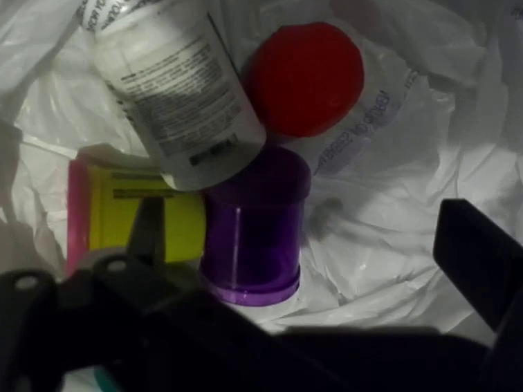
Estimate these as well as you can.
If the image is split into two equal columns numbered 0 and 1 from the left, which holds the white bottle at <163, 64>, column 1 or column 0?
column 0
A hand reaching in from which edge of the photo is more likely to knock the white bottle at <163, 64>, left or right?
left
